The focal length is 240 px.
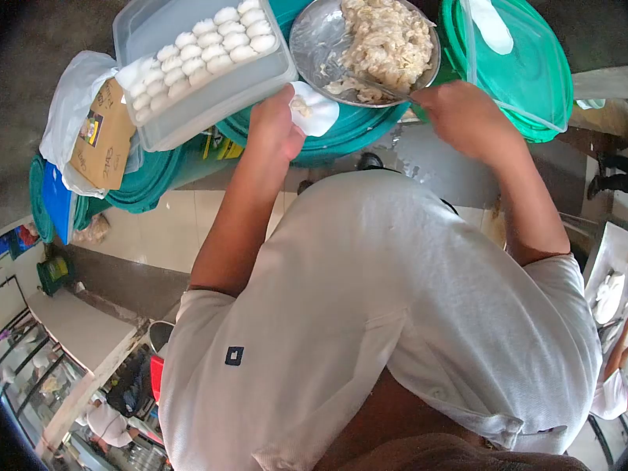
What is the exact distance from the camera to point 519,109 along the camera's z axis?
0.324 m

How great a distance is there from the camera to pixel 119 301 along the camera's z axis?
190.3 cm

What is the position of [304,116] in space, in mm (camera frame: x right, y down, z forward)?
(-16, -180, 335)

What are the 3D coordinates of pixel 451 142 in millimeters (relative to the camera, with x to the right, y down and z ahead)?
(149, -102, 219)

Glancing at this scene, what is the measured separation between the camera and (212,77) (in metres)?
0.295

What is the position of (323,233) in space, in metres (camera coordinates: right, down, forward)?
(0.009, -0.002, 0.243)

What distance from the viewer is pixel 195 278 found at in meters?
0.313

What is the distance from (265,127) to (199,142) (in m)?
0.347

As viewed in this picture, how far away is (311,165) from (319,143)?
0.046 meters

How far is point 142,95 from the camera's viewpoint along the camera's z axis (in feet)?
0.969

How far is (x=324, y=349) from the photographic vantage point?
0.155 m

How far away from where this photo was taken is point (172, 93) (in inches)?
11.72

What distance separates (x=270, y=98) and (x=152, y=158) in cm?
36.9

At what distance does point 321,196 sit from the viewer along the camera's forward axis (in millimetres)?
295

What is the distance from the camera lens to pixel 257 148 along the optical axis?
275mm
